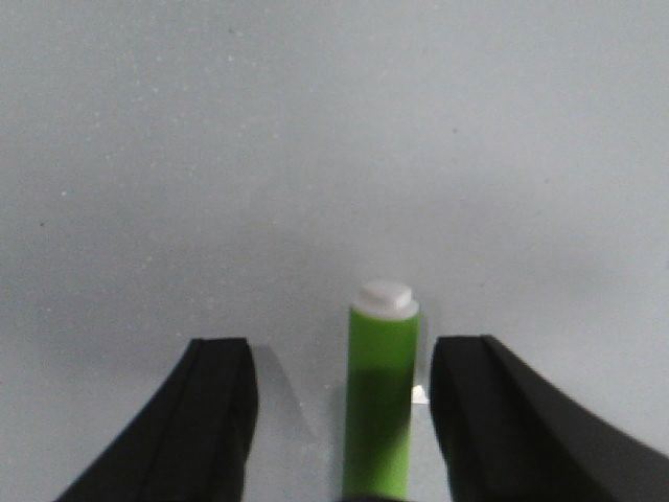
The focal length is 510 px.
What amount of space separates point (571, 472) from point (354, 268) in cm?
6.5

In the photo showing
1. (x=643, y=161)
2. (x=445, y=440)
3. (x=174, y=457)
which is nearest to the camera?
(x=174, y=457)

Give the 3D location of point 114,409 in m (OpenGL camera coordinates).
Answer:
(-0.055, -0.043, -0.131)

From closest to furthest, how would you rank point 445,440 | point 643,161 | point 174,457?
point 174,457 → point 445,440 → point 643,161

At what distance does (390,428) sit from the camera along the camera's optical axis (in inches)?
4.68

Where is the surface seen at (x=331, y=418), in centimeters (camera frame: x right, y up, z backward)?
(0.0, -4.6, -13.2)

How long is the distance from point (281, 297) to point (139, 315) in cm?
3.5

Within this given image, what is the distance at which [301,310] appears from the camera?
127 millimetres

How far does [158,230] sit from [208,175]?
0.018m

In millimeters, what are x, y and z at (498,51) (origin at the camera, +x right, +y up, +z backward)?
(38, 42, -117)

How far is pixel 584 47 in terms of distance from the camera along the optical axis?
0.384 ft

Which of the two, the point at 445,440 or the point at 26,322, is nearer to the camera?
the point at 445,440

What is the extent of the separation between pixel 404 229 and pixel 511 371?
4.2 cm

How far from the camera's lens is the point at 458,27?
11.6 centimetres

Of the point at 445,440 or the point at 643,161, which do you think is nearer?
the point at 445,440

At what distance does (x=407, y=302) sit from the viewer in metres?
0.116

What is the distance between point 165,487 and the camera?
73mm

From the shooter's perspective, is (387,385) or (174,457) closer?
(174,457)

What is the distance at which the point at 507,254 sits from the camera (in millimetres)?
125

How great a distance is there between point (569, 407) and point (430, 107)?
0.069 m

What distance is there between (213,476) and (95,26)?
0.097 m

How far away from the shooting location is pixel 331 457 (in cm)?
13.4

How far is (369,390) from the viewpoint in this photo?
0.384 feet
